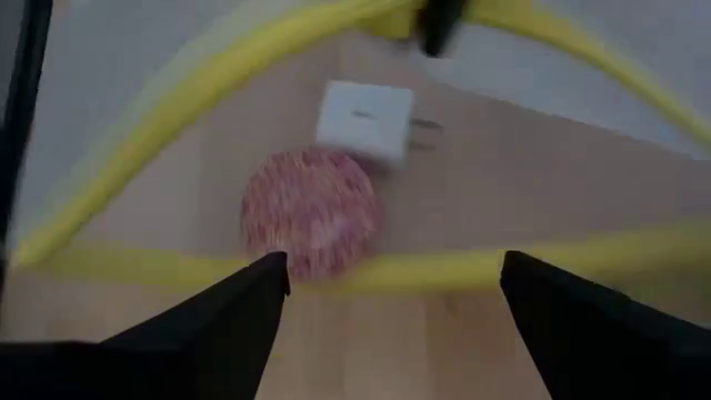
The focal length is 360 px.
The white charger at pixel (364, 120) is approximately 5.4 cm in width.
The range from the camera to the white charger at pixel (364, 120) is 20.9 cm.
